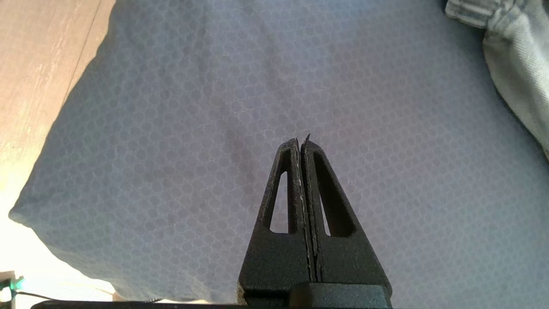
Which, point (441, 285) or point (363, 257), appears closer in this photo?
point (363, 257)

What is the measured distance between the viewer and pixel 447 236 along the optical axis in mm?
224

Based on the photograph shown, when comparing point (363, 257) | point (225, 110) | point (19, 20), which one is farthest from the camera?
point (19, 20)

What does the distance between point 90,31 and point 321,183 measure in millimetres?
889

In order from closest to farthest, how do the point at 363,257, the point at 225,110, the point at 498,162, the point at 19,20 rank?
the point at 363,257
the point at 225,110
the point at 498,162
the point at 19,20

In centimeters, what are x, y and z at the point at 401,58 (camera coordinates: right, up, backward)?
(9.9, 7.9, -21.8)

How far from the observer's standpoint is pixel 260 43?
190 mm

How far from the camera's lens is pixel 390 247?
0.700 feet

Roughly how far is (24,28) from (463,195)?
0.994m

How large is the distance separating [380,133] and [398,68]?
0.054 m

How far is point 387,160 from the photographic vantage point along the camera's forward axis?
212 millimetres

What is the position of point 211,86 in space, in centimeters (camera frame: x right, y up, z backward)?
(-4.1, 4.7, -18.2)

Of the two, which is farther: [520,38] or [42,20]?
[42,20]

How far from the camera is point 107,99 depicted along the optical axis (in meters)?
0.184

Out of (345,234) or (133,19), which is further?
(133,19)

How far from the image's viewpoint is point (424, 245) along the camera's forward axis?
0.219 m

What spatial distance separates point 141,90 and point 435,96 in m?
0.221

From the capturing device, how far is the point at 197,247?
0.629ft

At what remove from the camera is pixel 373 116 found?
0.688ft

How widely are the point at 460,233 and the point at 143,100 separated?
0.262 m

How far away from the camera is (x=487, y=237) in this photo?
23.4cm

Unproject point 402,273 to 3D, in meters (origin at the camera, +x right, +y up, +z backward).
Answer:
(0.100, -0.090, -0.216)

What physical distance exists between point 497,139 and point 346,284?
0.815 feet
